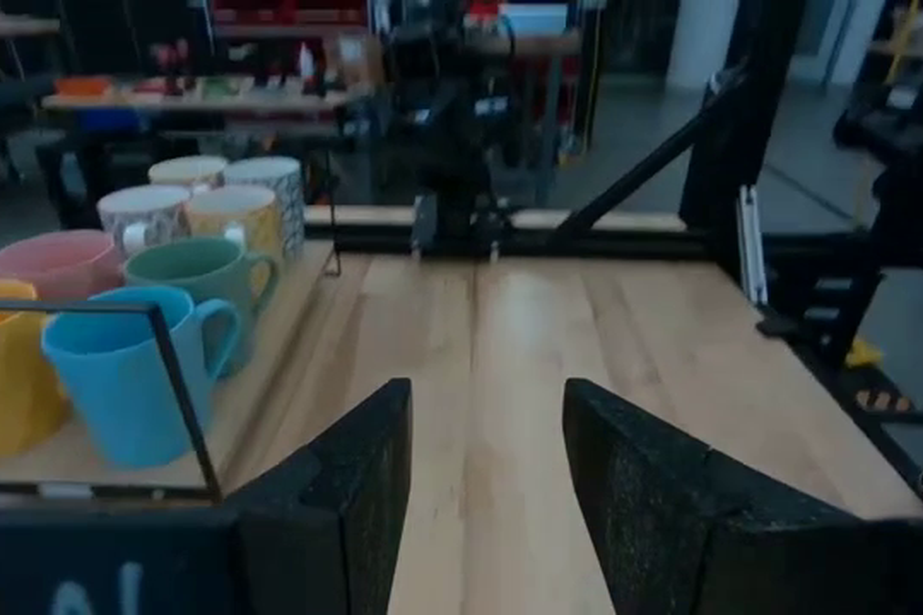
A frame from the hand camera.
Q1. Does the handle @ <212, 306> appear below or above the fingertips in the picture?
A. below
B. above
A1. B

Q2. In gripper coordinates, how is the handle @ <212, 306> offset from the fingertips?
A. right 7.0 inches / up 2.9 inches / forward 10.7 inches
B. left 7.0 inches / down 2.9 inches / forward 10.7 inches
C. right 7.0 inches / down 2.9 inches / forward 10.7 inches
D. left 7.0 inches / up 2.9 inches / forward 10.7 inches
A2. B

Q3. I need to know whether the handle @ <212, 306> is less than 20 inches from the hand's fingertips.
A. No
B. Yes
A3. B

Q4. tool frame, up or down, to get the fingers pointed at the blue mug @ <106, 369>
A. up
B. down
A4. B

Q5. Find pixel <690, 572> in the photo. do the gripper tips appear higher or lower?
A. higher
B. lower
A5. A

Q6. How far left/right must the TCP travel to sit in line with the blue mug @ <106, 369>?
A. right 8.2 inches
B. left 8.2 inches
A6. B

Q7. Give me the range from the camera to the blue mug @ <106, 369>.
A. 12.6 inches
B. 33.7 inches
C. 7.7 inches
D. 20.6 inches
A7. A

